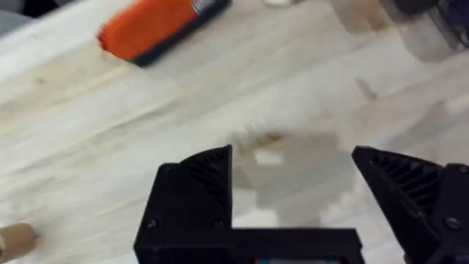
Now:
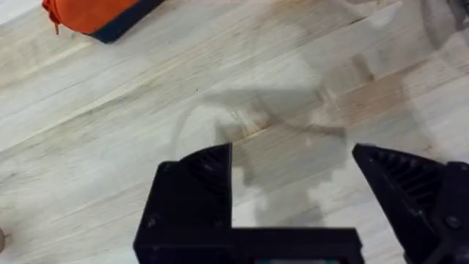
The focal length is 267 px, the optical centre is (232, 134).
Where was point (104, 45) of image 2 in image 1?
[140, 69]
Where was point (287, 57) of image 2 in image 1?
[297, 78]
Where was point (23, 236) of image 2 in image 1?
[53, 237]
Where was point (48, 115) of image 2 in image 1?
[87, 127]
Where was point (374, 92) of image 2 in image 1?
[378, 109]
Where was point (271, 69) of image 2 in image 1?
[283, 88]
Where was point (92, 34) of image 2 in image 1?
[131, 58]
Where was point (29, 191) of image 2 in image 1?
[63, 194]
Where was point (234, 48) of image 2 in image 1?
[250, 71]
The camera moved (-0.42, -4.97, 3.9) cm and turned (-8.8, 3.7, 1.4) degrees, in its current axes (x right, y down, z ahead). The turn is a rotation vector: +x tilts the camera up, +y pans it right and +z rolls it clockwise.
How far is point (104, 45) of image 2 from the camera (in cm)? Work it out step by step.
Match in image 1: (140, 69)
Lens distortion: small
With the camera's turn undone = (140, 69) rotated by (8.8, -3.7, -1.4) degrees = (113, 24)
Disparity in y = 24 - 45 = -21 px
Pixels from centre = 24 - 134 = -110 px
Depth = (focal length * move down - pixels from centre * move ahead) / disparity = (267 * (-4.97) - (-110) * 3.9) / (-21) = (-1326.99 - (-429)) / (-21) = -897.99 / (-21) = 42.8 cm
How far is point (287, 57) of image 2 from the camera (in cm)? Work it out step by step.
Match in image 1: (297, 78)
Lens distortion: small
With the camera's turn undone = (297, 78) rotated by (8.8, -3.7, -1.4) degrees = (280, 33)
Disparity in y = 33 - 57 = -24 px
Pixels from centre = 33 - 134 = -101 px
Depth = (focal length * move down - pixels from centre * move ahead) / disparity = (267 * (-4.97) - (-101) * 3.9) / (-24) = (-1326.99 - (-393.9)) / (-24) = -933.09 / (-24) = 38.9 cm
